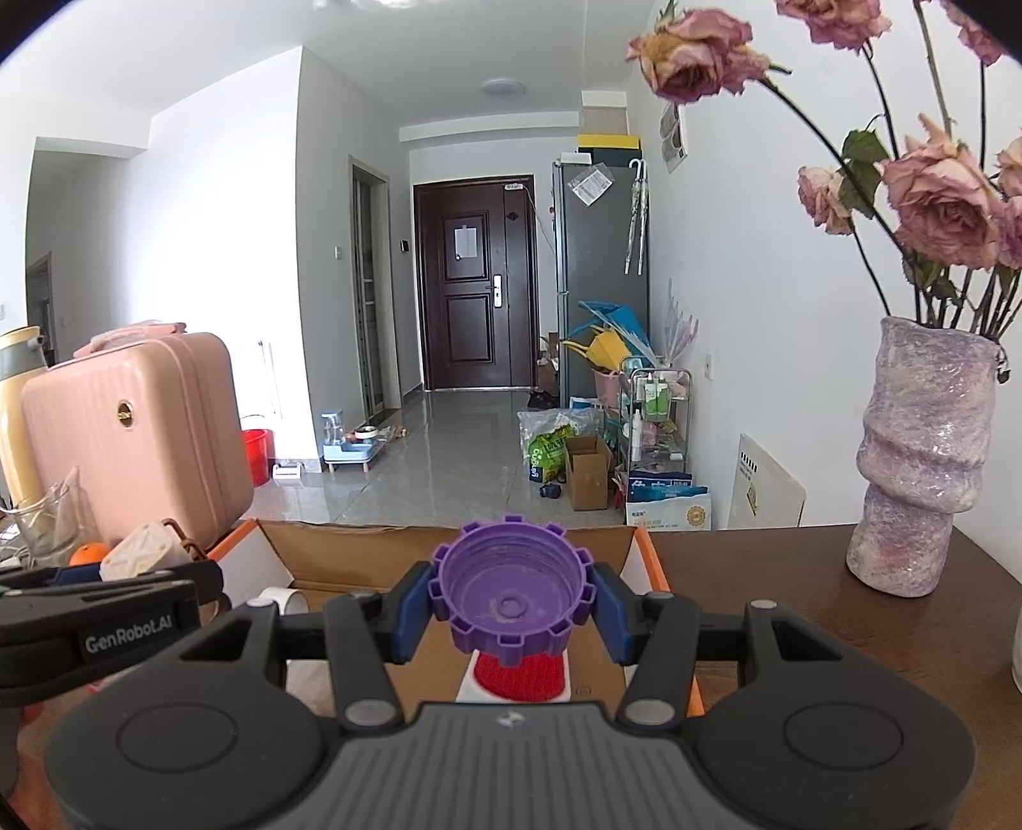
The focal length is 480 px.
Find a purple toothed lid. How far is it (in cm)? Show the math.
Pixel: (512, 586)
Edge pixels: (437, 574), (590, 609)
Size in the image = √((590 - 437)² + (609 - 574)²) = 157 px
Actual size ≈ 4.3 cm
Depth = focal length × actual size / size in the image = 480 × 4.3 / 157 = 13.1 cm
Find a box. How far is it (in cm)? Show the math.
Pixel: (587, 456)
Edge pixels: (566, 474), (608, 472)
Size in the image = √((608 - 566)² + (474 - 472)²) = 42 px
Actual size ≈ 18.9 cm
Depth = focal length × actual size / size in the image = 480 × 18.9 / 42 = 216.0 cm
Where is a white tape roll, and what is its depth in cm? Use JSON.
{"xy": [289, 601], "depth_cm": 32.0}
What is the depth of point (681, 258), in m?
1.893
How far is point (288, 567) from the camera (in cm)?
39.1
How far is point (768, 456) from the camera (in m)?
1.103
